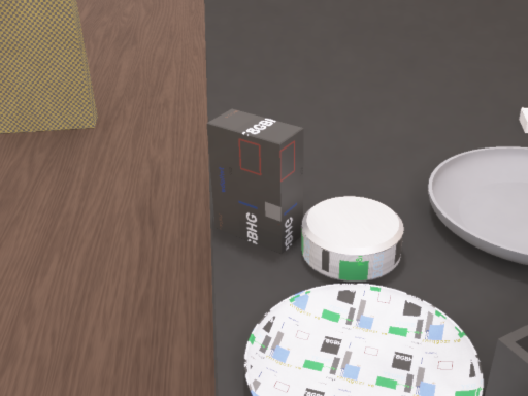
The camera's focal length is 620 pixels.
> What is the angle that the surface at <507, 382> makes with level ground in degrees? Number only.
90
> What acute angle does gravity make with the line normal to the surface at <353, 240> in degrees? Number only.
0
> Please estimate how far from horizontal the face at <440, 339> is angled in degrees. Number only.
21
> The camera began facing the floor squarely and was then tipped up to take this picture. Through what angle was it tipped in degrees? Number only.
58
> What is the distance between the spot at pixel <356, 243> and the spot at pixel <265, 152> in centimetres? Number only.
10.3
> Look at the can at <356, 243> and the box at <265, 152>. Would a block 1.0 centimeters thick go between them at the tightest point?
no
